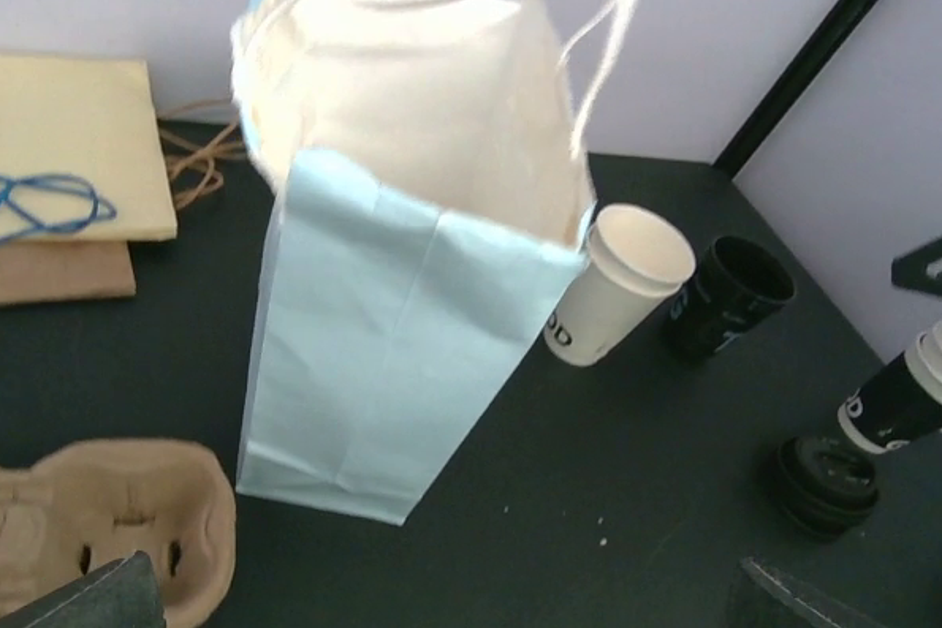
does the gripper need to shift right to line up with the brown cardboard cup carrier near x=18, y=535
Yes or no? No.
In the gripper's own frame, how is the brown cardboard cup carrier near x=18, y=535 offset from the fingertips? 8.2 inches to the left / 4.9 inches down / 6.4 inches forward.
